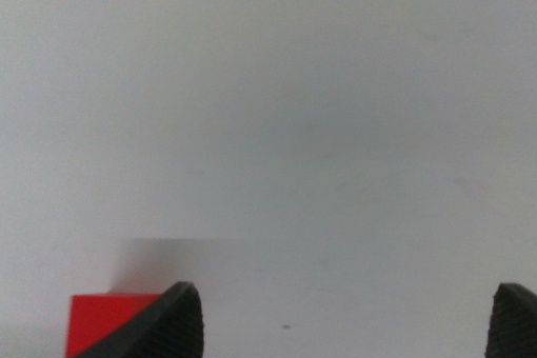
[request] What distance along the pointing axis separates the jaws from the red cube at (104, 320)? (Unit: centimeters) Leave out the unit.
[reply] 19.1
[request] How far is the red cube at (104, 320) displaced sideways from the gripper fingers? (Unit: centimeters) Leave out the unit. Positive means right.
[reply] -16.2
